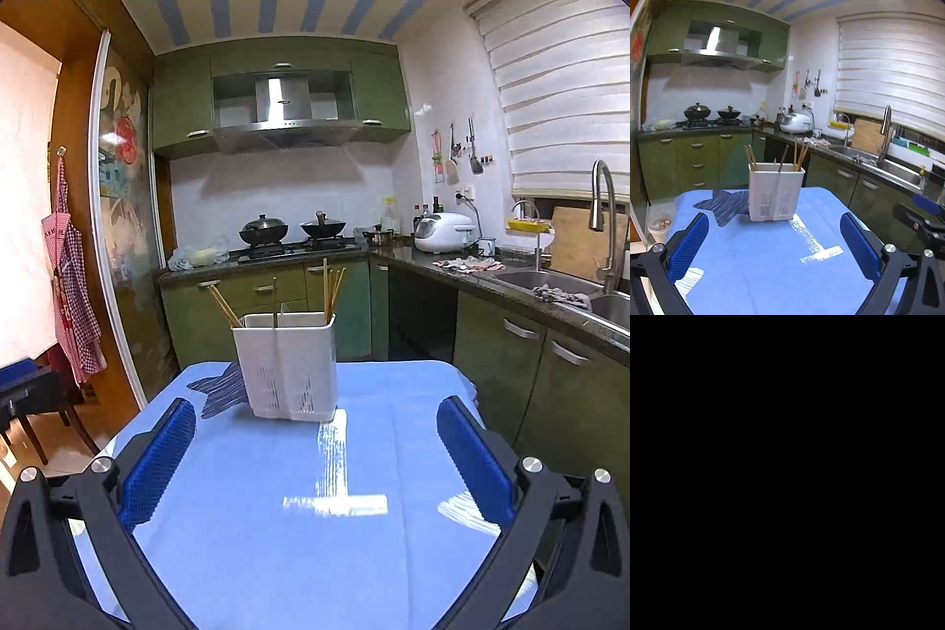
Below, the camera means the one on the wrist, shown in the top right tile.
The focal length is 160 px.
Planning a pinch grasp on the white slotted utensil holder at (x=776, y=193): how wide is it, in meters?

0.138 m.

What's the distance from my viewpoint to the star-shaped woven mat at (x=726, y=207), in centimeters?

49.4 cm.

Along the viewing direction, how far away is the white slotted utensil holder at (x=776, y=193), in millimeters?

422 mm.

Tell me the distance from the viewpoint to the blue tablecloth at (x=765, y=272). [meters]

0.286 m.

